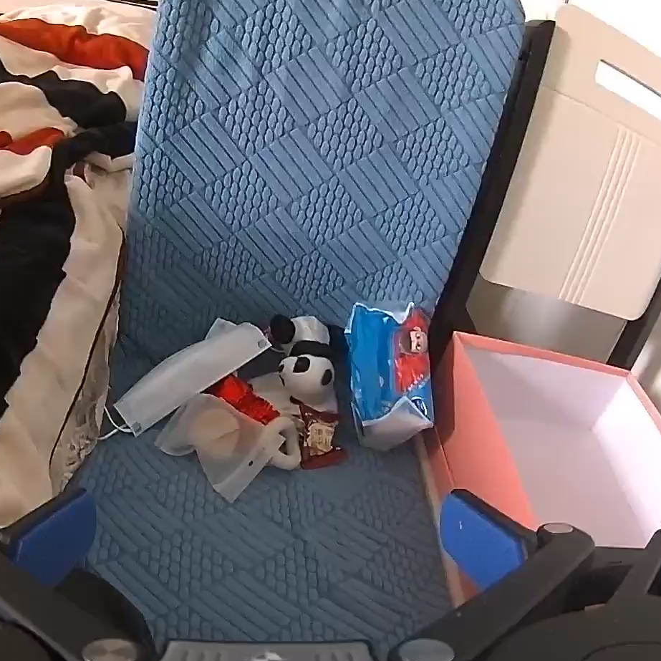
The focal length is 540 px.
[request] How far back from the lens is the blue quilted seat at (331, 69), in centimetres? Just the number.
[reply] 45.3
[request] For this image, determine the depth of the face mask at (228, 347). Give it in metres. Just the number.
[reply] 0.574
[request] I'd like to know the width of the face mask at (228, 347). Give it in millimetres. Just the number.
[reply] 48
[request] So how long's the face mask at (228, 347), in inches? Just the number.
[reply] 7.0
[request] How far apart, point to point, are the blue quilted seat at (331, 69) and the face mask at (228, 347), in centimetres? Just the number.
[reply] 30.9
